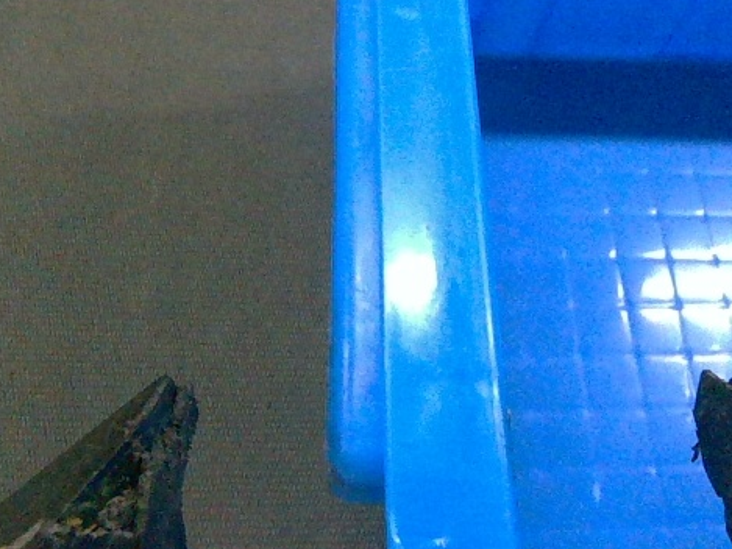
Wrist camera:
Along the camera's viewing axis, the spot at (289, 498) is 22.4 centimetres out.
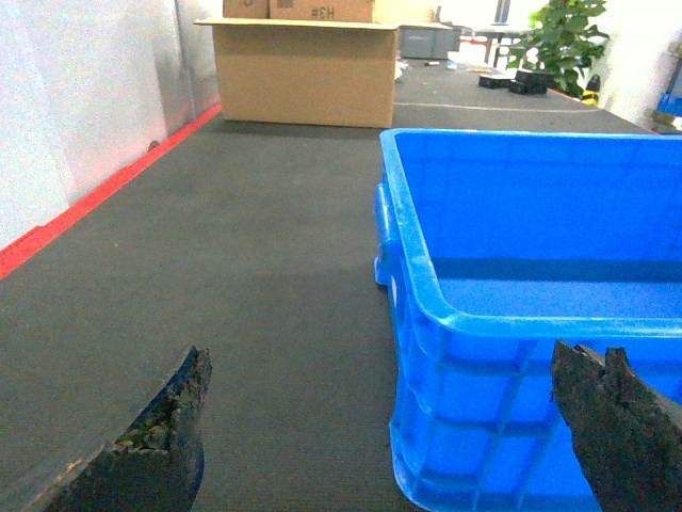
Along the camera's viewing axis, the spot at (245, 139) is 102.2 centimetres out.
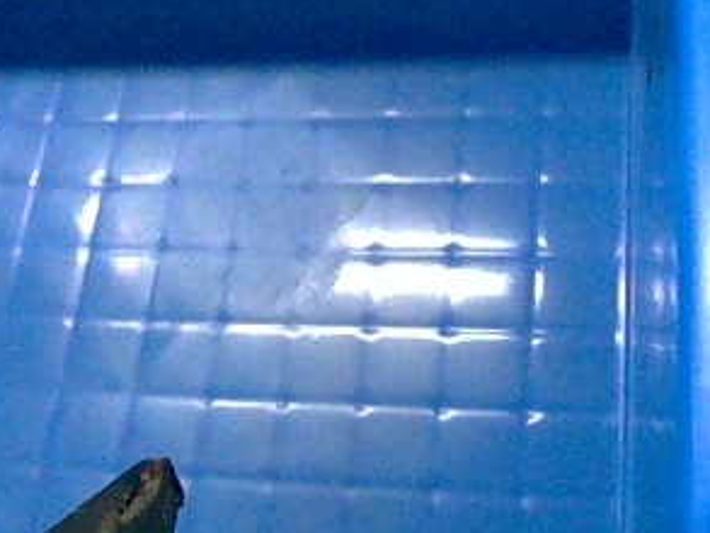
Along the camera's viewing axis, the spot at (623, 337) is 23.5 centimetres out.
